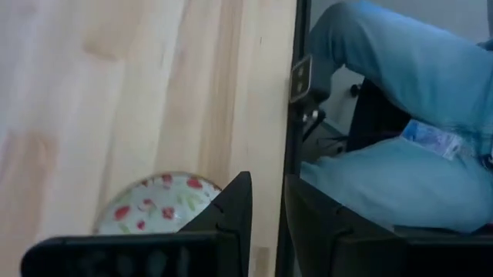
To grasp the round speckled bowl at column 158, row 203, the jaws have to slide left.
The round speckled bowl at column 158, row 203 has a depth from the camera of 24.8 cm.
Pointing the TCP at the round speckled bowl at column 158, row 203 means moving it in the image down.
